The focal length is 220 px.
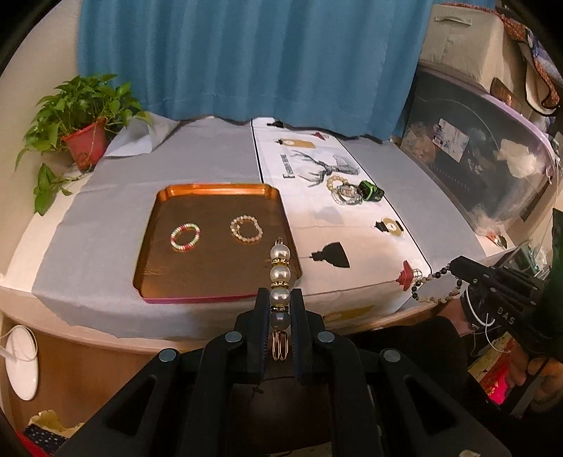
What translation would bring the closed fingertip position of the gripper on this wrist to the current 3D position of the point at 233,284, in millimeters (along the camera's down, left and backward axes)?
(30, 67, -172)

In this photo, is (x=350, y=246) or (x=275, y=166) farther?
(x=275, y=166)

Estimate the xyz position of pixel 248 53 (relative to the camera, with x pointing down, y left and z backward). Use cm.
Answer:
(-58.4, 9.9, -49.2)

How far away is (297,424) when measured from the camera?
54.7 centimetres

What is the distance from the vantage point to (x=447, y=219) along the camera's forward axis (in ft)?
1.686

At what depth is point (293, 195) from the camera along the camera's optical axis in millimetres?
459

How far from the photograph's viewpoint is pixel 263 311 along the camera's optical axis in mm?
96

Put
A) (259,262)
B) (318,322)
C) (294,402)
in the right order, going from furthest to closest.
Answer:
(294,402) → (259,262) → (318,322)

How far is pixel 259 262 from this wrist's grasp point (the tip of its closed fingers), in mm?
203

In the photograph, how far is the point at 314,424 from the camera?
1.805 ft

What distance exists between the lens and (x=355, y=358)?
0.062 m

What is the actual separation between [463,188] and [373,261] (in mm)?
541

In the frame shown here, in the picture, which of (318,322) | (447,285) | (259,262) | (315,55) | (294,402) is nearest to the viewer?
(318,322)

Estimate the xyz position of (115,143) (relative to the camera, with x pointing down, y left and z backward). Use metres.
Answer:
(-0.289, 0.497, -0.465)

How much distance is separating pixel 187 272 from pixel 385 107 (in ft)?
2.921

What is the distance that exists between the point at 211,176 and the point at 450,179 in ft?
2.607

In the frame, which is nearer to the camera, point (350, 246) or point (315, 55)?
point (350, 246)

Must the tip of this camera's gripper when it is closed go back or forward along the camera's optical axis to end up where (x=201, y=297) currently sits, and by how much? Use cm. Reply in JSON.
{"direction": "forward", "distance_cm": 13.5}

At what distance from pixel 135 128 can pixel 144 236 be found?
0.433m

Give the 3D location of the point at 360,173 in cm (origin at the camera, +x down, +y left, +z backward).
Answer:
(-19.0, -23.6, -58.4)

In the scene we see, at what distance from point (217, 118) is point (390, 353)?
2.880 ft

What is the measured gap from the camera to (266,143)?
620 millimetres

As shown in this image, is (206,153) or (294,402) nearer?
(206,153)

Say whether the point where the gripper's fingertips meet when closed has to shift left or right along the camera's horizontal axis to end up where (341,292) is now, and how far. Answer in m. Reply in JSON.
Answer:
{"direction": "right", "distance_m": 0.097}

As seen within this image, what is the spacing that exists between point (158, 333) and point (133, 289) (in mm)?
108

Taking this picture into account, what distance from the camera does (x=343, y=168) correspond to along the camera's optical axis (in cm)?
58.6

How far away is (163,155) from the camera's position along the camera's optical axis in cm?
51.2
